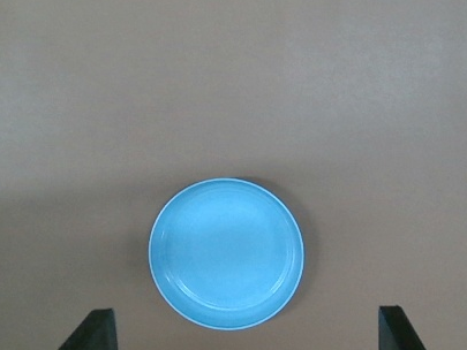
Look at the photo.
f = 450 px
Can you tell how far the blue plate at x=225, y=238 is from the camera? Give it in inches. Approximately 22.9 in
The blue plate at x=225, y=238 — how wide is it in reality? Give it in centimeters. Approximately 19.8 cm
